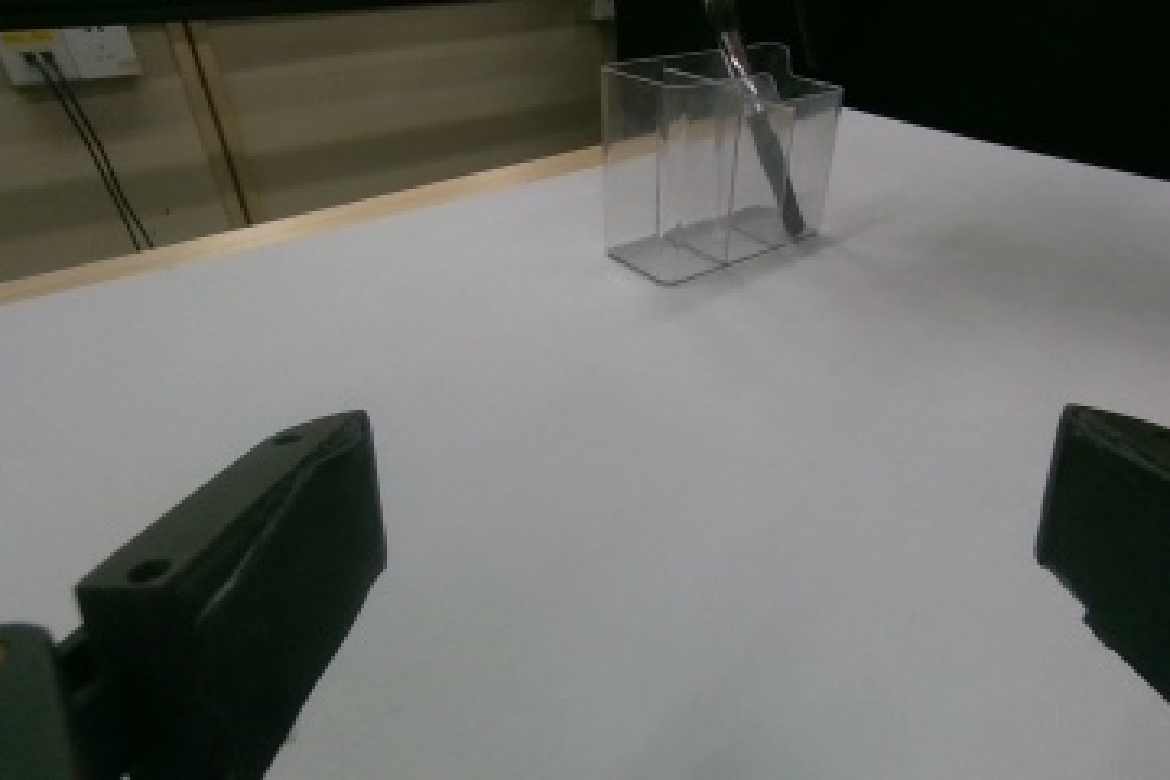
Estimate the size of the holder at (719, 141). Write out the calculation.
Actual size ≈ 12.0 cm
Opposite edges: (720, 54), (725, 265)
Size in pixels = √((725 − 720)² + (265 − 54)²) = 211 px
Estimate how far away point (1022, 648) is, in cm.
19.5
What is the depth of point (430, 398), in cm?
28.8
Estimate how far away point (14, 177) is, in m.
1.110
